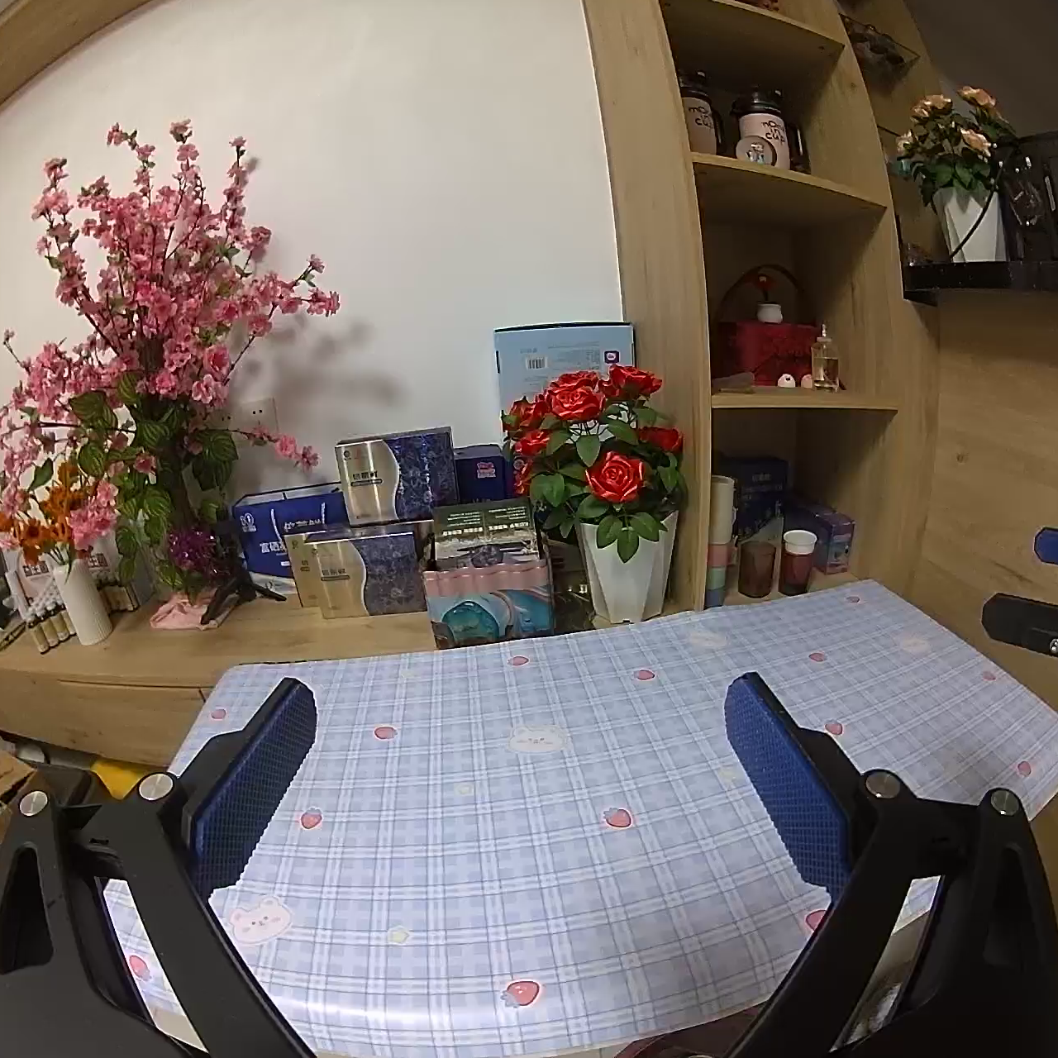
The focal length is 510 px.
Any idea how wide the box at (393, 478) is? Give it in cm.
21.4 cm

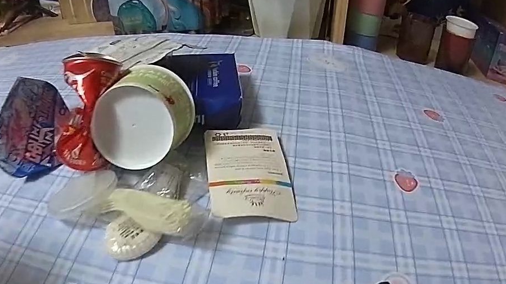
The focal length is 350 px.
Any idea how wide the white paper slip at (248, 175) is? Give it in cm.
6.9 cm

